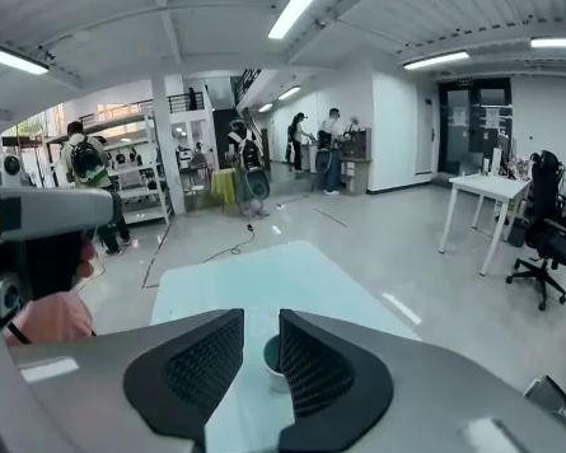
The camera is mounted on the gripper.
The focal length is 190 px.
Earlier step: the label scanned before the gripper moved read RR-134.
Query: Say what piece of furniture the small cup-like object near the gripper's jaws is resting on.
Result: The small cup-like object is on the pale-blue table.
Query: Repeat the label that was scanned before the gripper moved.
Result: RR-134
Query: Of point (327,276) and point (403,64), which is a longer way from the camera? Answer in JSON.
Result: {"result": "point (403,64)"}
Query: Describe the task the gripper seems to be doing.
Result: The gripper seems to be reaching for a small cup-like object to grasp it.
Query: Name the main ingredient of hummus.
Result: Chickpeas
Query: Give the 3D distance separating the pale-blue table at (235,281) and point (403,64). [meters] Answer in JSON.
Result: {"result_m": 4.4}
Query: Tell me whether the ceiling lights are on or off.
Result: The ceiling lights are on.
